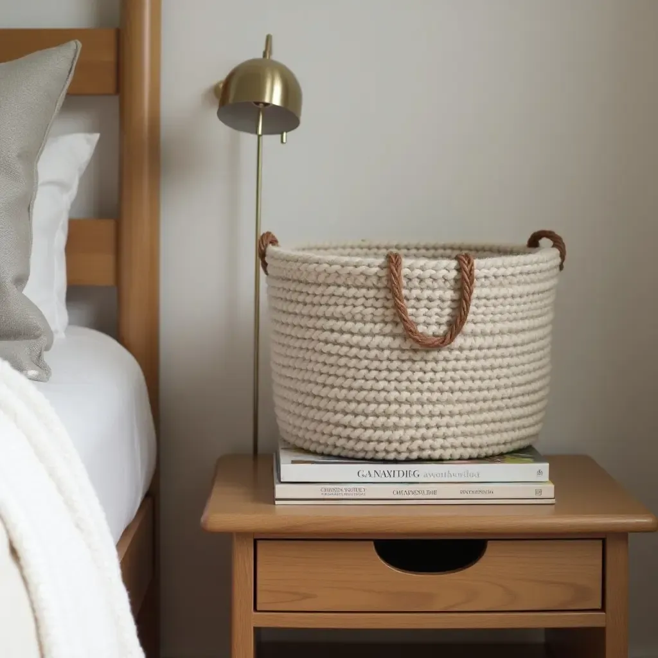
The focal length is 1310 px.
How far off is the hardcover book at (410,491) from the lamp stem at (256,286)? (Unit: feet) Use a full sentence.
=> The distance from the lamp stem at (256,286) to the hardcover book at (410,491) is 1.1 ft.
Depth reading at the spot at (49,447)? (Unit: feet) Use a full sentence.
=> The spot at (49,447) lies at roughly 3.4 ft from the camera.
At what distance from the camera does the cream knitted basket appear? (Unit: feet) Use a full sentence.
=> Along the camera's viewing axis, the cream knitted basket is 4.2 ft out.
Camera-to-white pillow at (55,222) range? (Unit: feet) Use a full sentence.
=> The estimated depth of the white pillow at (55,222) from the camera is 4.7 ft.
